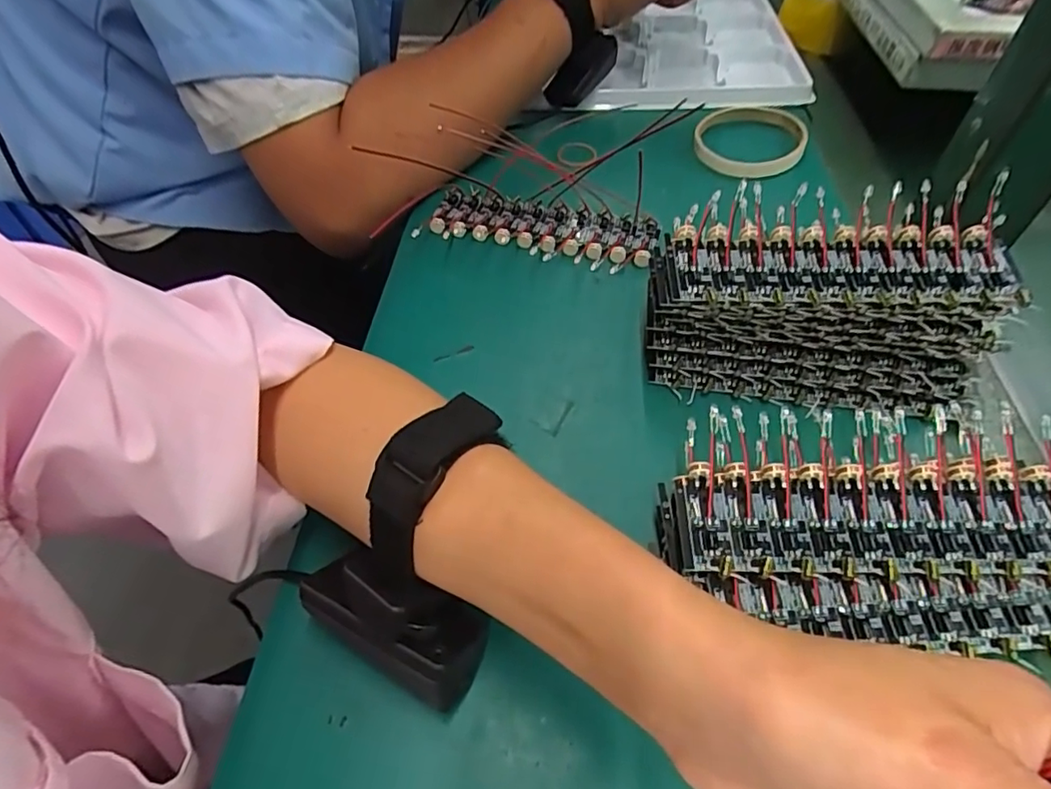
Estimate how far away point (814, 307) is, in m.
0.26
